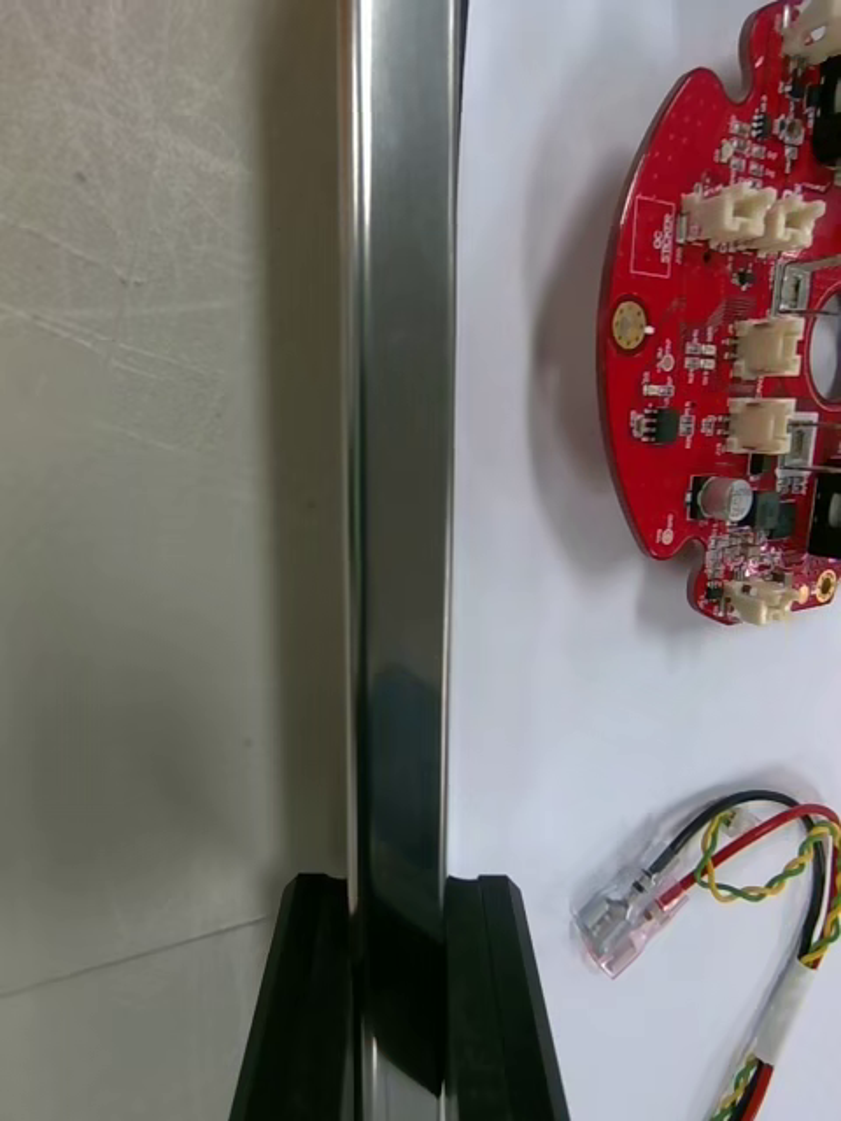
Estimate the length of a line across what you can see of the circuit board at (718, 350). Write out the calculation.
Actual span ≈ 8.7 cm
Edges: (718, 77), (718, 622)
Span in the image = 622 - 77 = 545 px
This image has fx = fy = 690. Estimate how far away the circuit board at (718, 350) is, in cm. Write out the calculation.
Distance from the camera = focal length × actual span / span in the image = 690 × 8.7 / 545 = 11.0 cm
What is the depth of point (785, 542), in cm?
12.0
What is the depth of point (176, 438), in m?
0.09
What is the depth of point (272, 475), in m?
0.10
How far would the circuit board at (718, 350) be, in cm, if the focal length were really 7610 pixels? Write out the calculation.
Distance from the camera = focal length × actual span / span in the image = 7610 × 8.7 / 545 = 121.5 cm
